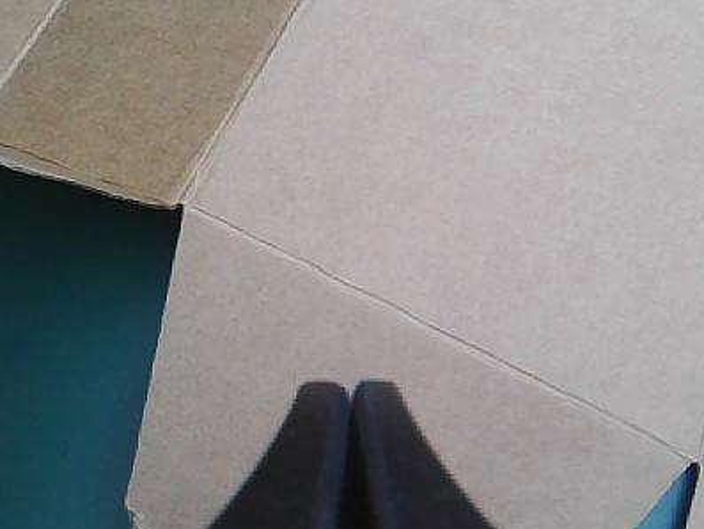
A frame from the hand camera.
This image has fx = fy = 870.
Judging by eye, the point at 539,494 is 28.2 centimetres from the camera.
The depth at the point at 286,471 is 9.4 centimetres.
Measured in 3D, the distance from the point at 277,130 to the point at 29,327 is 11.0 centimetres.
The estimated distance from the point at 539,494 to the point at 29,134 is 21.5 centimetres.
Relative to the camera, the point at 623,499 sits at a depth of 28.3 centimetres.
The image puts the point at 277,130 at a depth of 32.0 centimetres.
